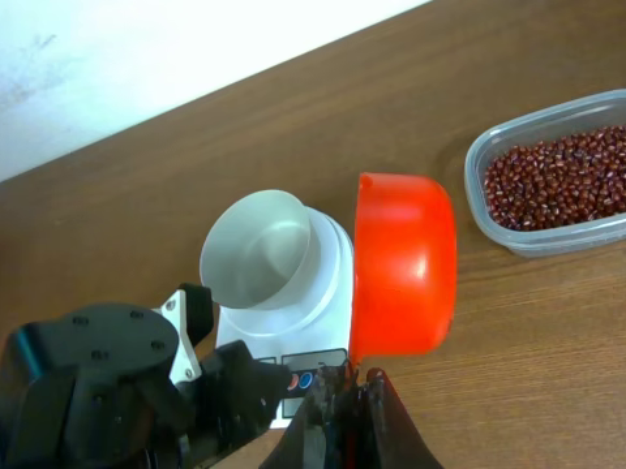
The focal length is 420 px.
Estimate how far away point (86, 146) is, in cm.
76.8
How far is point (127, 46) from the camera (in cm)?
61.3
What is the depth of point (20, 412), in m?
0.172
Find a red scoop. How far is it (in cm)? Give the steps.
Position in the image: (403, 267)
Endpoints: (402, 353), (408, 175)
Apparent size = √((408 - 402)² + (353 - 175)²) = 178 px
True size ≈ 4.4 cm
Depth = focal length · true size / apparent size = 420 · 4.4 / 178 = 10.4 cm
